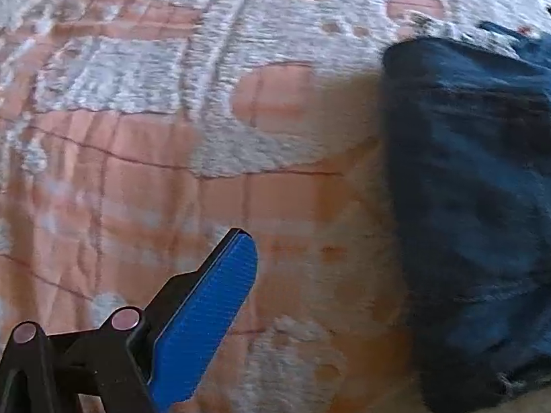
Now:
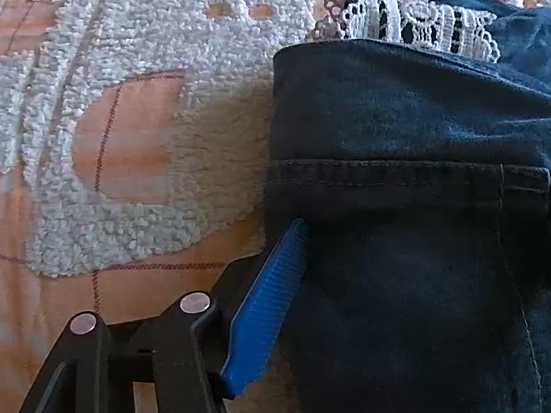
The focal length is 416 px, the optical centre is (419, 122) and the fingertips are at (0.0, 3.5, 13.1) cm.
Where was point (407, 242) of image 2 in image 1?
[472, 144]
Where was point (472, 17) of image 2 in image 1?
[502, 39]
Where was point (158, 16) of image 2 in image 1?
[286, 27]
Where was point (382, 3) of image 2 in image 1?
[446, 24]
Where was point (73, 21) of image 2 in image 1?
[218, 23]
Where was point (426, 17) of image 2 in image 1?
[474, 36]
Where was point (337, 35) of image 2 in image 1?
[425, 35]
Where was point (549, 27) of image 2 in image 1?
out of view
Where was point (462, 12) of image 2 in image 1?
[497, 35]
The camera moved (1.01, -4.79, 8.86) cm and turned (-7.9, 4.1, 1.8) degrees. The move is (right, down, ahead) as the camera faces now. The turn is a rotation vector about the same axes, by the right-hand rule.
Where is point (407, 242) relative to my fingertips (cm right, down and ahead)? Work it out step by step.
In image 1: (472, 144)
Lens distortion: small
Corrected for the turn = (472, 144) rotated by (7.9, -4.1, -1.8) degrees = (442, 85)
Parallax in y = 85 - 242 = -157 px
Pixels from centre = 85 - 122 = -37 px
Depth = (focal length * move down - pixels from centre * move ahead) / parallax = (416 * (-4.79) - (-37) * 8.86) / (-157) = (-1992.64 - (-327.82)) / (-157) = -1664.82 / (-157) = 10.6 cm
Right of the camera = (x - centre x) * depth / focal length = (407 - 419) * 10.6 / 416 = -0.3 cm
Down from the camera = (y - centre y) * depth / focal length = (242 - 122) * 10.6 / 416 = 3.1 cm
Offset = (right, down, depth) - fingertips = (-0.3, 3.1, 10.6) - (0.0, 3.5, 13.1) = (-0.3, -0.4, -2.5) cm
Between the fingers? yes
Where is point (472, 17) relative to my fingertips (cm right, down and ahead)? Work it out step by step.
In image 1: (502, 39)
Lens distortion: small
Corrected for the turn = (502, 39) rotated by (7.9, -4.1, -1.8) degrees = (470, -24)
Parallax in y = -24 - 17 = -41 px
Pixels from centre = -24 - 122 = -146 px
Depth = (focal length * move down - pixels from centre * move ahead) / parallax = (416 * (-4.79) - (-146) * 8.86) / (-41) = (-1992.64 - (-1293.56)) / (-41) = -699.08 / (-41) = 17.1 cm
Right of the camera ≈ 2.2 cm
Down from the camera ≈ -4.5 cm
Offset = (right, down, depth) - fingertips = (2.2, -4.5, 17.1) - (0.0, 3.5, 13.1) = (2.2, -8.0, 4.0) cm
Between the fingers? no
